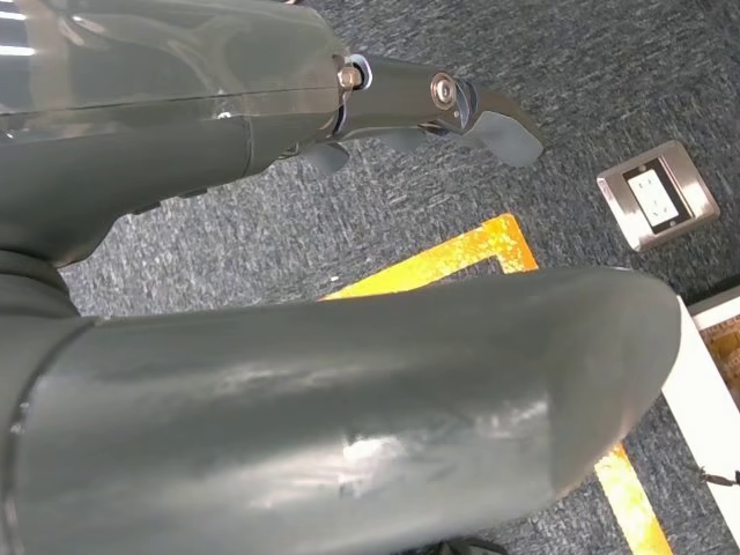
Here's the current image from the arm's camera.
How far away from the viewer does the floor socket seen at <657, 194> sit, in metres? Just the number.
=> 0.677
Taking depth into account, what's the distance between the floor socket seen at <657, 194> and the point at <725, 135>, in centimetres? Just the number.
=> 12.6
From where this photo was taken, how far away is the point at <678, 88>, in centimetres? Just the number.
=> 69.0
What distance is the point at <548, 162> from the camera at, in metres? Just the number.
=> 0.719
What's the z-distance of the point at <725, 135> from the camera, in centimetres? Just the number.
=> 66.6
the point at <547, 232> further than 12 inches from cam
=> yes
